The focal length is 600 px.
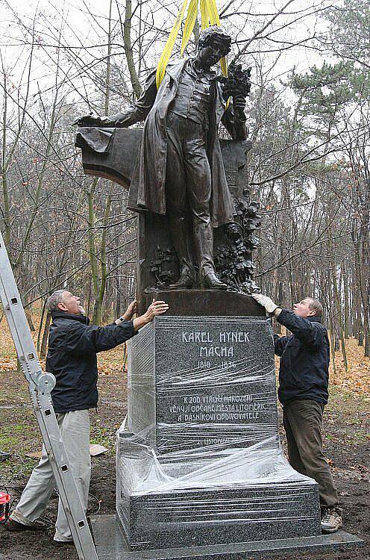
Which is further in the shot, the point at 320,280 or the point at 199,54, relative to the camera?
the point at 320,280

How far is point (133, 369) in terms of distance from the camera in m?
5.86

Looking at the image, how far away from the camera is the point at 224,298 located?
16.6ft

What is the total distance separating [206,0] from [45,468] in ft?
15.4

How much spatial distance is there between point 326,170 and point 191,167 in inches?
515

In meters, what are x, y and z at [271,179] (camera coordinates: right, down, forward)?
(1.40, -1.63, 9.79)

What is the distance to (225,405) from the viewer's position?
4840 millimetres

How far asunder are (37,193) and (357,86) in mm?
11647

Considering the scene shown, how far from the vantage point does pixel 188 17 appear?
239 inches

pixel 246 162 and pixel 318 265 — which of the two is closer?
pixel 246 162

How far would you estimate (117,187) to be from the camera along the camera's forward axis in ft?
47.8

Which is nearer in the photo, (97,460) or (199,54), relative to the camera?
(199,54)

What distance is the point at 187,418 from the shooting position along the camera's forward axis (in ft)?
15.5

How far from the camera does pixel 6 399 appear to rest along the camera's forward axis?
41.9 ft

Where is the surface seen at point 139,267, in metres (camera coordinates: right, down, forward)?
(-0.42, -0.11, 5.61)

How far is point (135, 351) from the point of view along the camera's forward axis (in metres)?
5.74

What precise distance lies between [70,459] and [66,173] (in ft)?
22.0

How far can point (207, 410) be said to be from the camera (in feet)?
15.7

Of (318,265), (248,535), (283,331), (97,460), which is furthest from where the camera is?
(283,331)

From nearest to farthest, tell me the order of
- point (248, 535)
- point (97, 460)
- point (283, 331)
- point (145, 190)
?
point (248, 535), point (145, 190), point (97, 460), point (283, 331)

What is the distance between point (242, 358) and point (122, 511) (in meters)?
1.56

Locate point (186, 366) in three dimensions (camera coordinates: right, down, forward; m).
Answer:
(0.01, 0.69, 4.82)

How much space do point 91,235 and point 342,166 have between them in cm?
888
